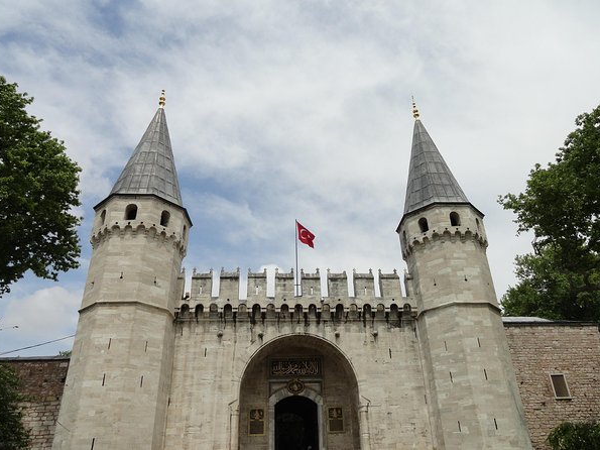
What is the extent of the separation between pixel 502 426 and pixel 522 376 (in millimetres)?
4883

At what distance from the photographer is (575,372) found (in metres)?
20.7

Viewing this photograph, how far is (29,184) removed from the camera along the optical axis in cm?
1533

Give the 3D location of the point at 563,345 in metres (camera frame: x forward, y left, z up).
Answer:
(21.22, -11.78, -5.40)

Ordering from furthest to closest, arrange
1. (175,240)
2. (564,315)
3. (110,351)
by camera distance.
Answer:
(564,315) > (175,240) > (110,351)

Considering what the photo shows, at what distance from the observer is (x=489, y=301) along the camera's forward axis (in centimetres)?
1878

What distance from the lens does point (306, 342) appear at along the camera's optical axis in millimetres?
20092

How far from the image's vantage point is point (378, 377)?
18875 millimetres

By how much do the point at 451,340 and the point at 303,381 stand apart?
21.2ft

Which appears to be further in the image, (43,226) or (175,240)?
(175,240)

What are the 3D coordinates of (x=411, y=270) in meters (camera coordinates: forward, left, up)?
(20.96, -4.92, -2.02)

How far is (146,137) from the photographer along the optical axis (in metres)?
23.3

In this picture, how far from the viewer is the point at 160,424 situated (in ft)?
56.0

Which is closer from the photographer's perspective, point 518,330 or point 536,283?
point 518,330

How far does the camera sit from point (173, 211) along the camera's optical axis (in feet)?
67.3

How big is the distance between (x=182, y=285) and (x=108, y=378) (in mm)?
4898

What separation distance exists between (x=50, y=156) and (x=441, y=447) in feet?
55.7

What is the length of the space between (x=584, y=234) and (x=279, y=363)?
13.4 meters

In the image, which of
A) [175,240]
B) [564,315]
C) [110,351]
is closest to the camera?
[110,351]

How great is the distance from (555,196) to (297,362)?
12.4 meters

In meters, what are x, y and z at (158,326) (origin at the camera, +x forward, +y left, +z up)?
(17.99, 5.26, -3.78)

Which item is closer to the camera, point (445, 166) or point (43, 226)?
point (43, 226)

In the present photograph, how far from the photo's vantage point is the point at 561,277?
33.8 m
